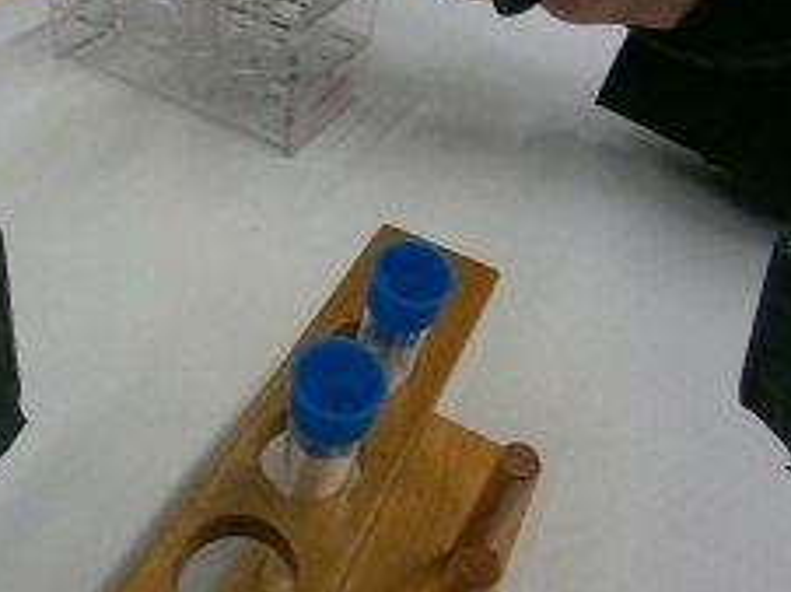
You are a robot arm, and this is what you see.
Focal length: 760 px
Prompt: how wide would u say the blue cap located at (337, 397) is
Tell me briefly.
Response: Around 1.5 cm, I'd say.

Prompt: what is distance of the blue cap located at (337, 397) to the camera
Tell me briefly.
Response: I'd say 12.6 cm.

